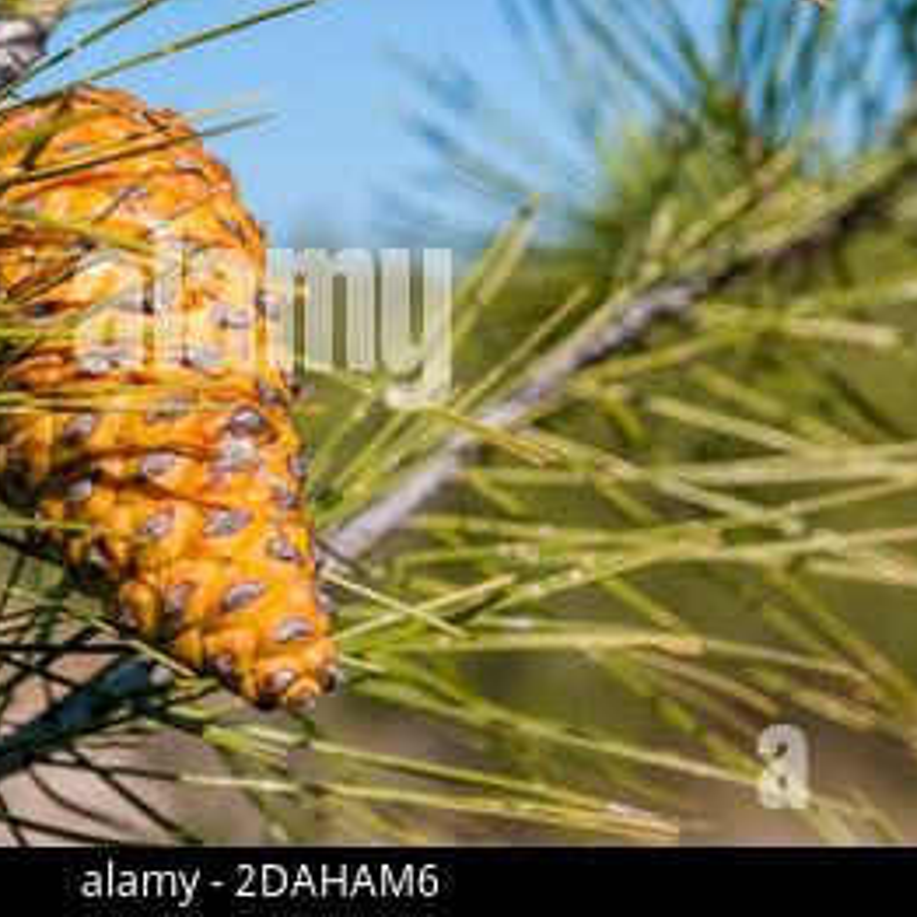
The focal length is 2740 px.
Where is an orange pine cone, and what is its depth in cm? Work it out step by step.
Position in the image: (138, 379)
Opposite edges: (26, 106), (271, 701)
Apparent span = √((271 − 26)² + (701 − 106)²) = 643 px
True span ≈ 10.0 cm
Depth = focal length × true span ÷ apparent span = 2740 × 10.0 ÷ 643 = 42.6 cm
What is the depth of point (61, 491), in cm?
43.2
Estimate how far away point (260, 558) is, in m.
0.423
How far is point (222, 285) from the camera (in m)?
0.425
